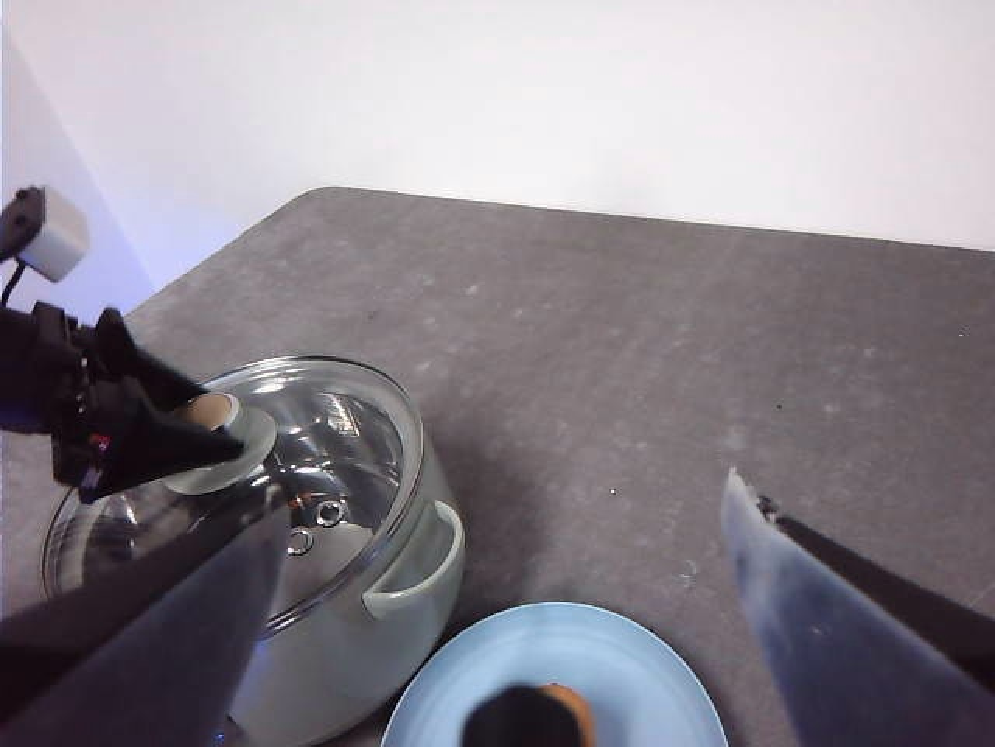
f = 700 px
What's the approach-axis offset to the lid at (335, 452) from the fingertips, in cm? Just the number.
36.5
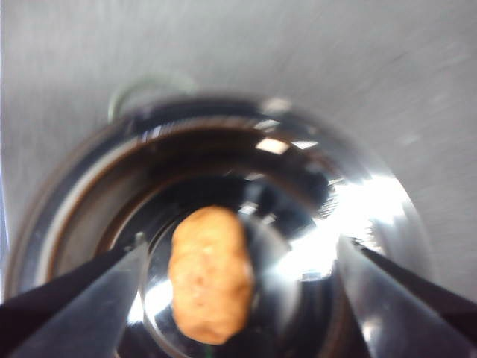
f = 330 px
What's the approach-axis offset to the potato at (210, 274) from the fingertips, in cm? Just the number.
6.7
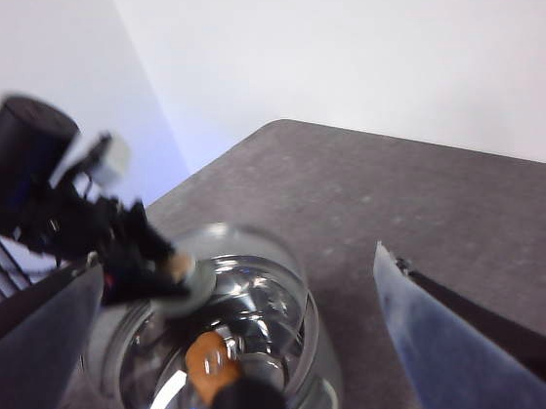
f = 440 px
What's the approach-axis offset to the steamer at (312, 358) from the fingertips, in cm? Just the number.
19.7
